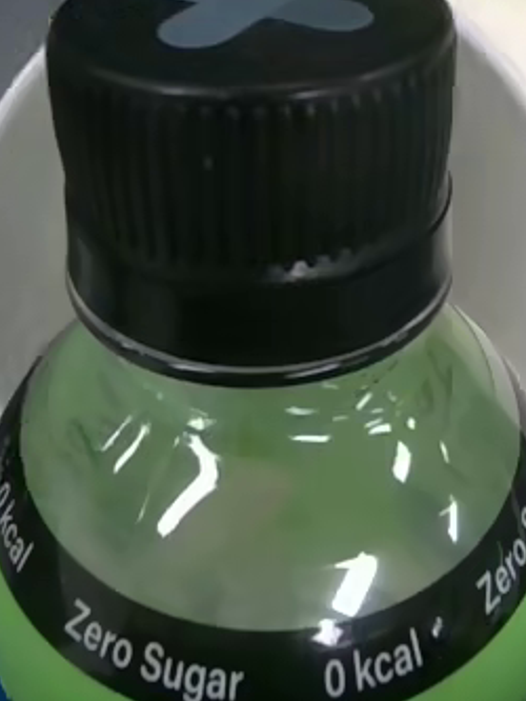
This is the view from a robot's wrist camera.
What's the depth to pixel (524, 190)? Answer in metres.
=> 0.289 m.
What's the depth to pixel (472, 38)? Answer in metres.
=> 0.266 m.
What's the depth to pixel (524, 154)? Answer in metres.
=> 0.279 m.
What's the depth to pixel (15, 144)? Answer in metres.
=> 0.282 m.
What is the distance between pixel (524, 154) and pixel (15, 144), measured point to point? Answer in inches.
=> 7.0 in.
